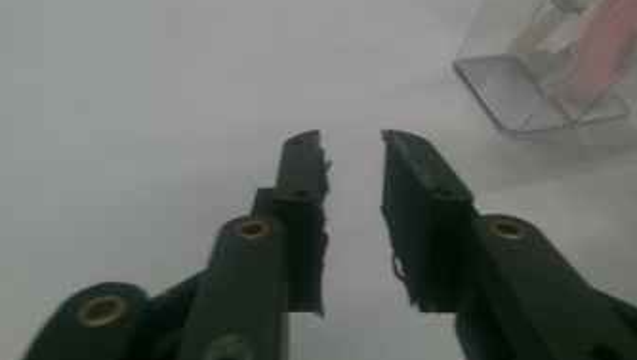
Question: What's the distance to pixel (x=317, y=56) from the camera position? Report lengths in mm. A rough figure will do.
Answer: 224

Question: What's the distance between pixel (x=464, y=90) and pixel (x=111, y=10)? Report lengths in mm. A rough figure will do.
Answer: 202

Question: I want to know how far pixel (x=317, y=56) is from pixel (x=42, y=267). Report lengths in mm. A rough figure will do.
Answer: 160

